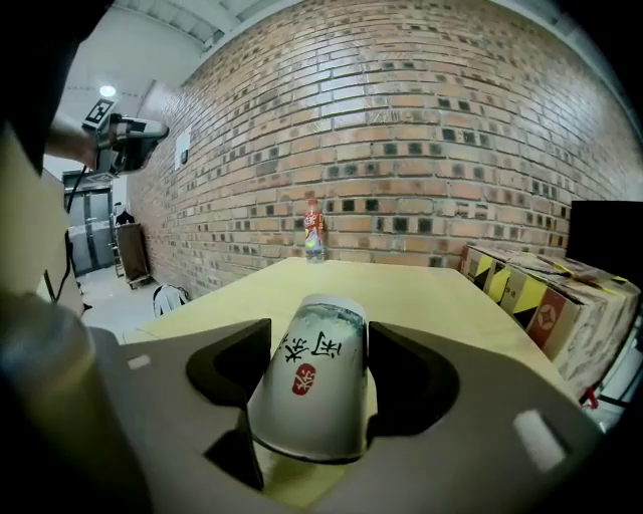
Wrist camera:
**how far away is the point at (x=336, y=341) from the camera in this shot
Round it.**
approx. 7 cm

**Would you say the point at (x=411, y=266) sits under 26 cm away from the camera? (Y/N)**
N

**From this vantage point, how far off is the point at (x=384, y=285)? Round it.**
approx. 31 cm

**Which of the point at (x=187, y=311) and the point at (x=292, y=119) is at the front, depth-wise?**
the point at (x=187, y=311)

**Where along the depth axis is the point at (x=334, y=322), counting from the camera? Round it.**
approx. 8 cm

